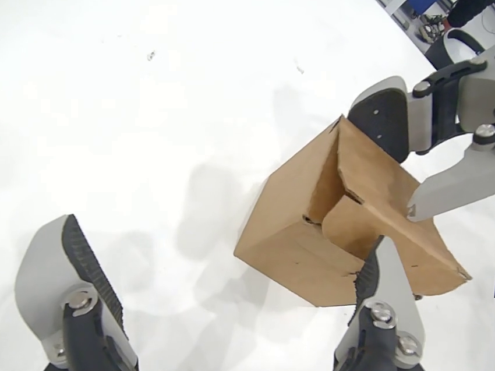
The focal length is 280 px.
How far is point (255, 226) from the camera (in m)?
0.190
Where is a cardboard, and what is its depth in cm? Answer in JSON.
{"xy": [321, 212], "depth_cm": 13.6}
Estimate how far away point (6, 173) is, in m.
0.153
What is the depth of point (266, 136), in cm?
24.5
